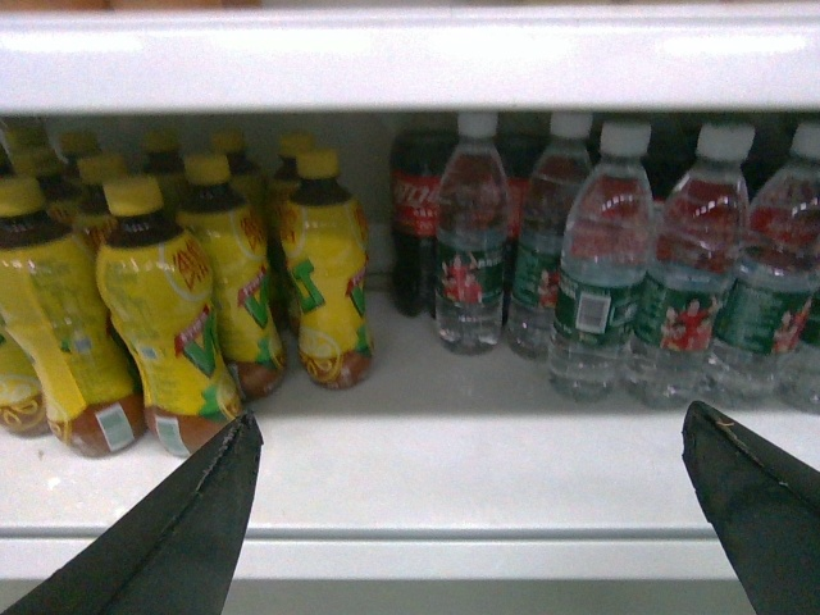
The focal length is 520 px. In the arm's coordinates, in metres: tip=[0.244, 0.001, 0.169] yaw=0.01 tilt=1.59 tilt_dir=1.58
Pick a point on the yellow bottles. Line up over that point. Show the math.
Yellow bottles: pixel (165, 296)
Spot straight below the gripper: below the image
Error right in the image: about -0.167 m
Error up in the image: about 0.205 m
Image right, in the arm's axes = (cos(yaw), sin(yaw)) = (cos(0.01), sin(0.01)) = (1.000, 0.010)
Image up, in the arm's axes = (-sin(yaw), cos(yaw)) = (-0.010, 1.000)
Move = error right * image right + error up * image up = -0.167 * (1.000, 0.010) + 0.205 * (-0.010, 1.000) = (-0.169, 0.203) m
Target = tip + move = (0.244, 0.001) + (-0.169, 0.203) = (0.075, 0.204) m
Distance to move = sqrt((-0.169)^2 + 0.203^2) = 0.264 m
Lined up to begin with (within 0.02 m)? 0.264 >= 0.02, so no
